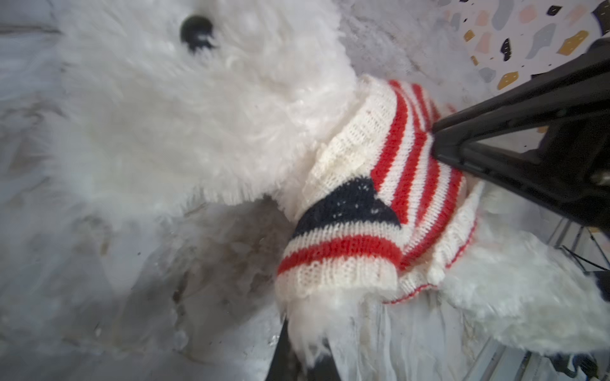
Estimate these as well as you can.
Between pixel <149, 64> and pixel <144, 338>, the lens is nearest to pixel <149, 64>.
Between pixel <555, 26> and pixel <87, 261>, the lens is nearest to pixel <87, 261>.
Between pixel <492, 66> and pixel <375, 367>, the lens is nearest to pixel <375, 367>.
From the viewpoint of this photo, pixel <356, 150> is 10 cm away.
